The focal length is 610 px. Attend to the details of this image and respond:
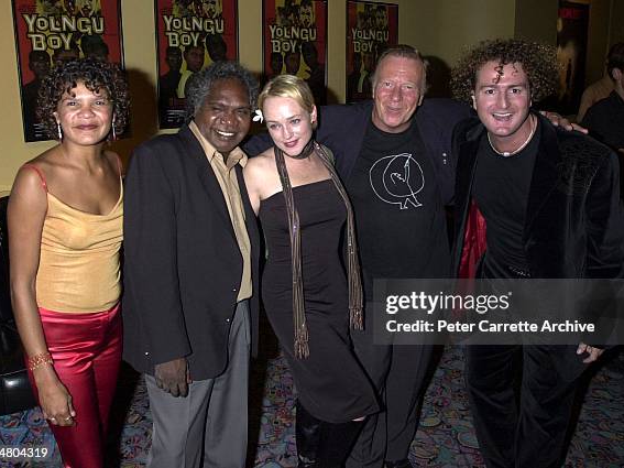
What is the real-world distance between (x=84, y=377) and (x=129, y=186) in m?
0.59

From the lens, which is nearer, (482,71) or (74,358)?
(74,358)

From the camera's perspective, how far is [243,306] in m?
2.03

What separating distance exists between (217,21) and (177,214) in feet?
10.4

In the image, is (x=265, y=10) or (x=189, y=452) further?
(x=265, y=10)

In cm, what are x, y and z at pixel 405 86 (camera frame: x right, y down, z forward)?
(35, -55, 228)

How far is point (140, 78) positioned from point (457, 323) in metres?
2.80

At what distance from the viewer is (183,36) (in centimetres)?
435

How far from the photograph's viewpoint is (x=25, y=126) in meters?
3.80

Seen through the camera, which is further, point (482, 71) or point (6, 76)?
point (6, 76)

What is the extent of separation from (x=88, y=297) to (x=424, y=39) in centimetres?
551

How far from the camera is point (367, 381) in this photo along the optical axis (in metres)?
2.22

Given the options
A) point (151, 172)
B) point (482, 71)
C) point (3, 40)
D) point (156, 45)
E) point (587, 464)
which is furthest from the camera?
point (156, 45)

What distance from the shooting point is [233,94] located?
6.08ft

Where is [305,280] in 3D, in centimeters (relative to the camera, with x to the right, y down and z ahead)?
(-2, 16, 212)

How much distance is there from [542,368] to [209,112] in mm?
1519

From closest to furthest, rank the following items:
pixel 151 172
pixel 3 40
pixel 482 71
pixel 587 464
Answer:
pixel 151 172 → pixel 482 71 → pixel 587 464 → pixel 3 40

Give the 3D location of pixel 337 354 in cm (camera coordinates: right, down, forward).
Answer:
(9, 43, 218)

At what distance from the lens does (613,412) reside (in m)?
3.25

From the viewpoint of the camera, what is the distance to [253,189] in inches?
81.1

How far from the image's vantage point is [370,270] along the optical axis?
2396 mm

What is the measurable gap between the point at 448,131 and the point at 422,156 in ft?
0.61

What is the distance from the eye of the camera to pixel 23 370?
9.76 feet
